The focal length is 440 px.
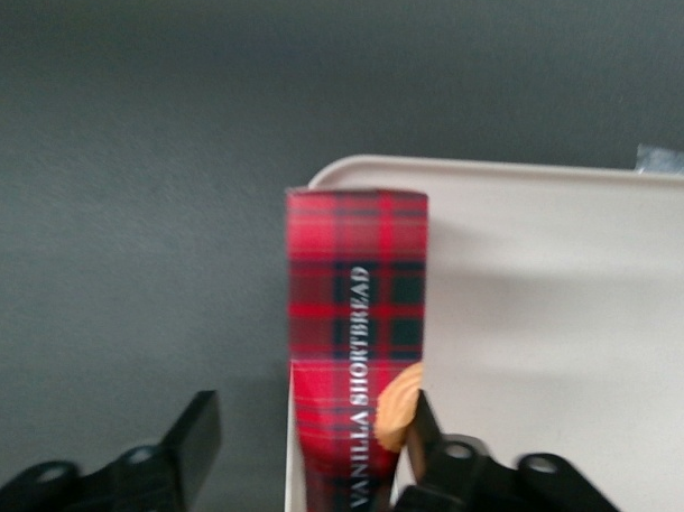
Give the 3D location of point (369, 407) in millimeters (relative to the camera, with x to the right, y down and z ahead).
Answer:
(8, 44, 125)

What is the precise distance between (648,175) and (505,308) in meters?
0.104

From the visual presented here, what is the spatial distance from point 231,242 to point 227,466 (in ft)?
0.397

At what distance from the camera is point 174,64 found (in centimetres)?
22.0

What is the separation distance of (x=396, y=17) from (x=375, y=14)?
1.1 cm

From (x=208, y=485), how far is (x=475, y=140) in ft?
0.770

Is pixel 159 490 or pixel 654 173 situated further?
pixel 654 173

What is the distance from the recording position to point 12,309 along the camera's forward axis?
221 mm

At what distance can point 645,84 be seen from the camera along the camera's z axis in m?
0.234

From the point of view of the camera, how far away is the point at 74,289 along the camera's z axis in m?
0.223

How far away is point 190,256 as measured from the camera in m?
0.225

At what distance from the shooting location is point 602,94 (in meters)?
0.233

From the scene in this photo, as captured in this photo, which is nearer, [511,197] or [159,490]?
[159,490]

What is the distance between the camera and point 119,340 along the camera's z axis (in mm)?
225

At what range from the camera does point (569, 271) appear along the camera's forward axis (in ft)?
0.771

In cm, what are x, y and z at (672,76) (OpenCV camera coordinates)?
(17.7, -9.6, 23.5)

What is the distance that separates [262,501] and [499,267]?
0.180 meters

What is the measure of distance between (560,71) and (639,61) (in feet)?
0.143

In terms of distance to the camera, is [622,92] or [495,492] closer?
[495,492]

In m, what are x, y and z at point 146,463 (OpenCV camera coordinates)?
(-0.049, 0.052, 0.107)

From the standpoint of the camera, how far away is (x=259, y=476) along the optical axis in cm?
23.3
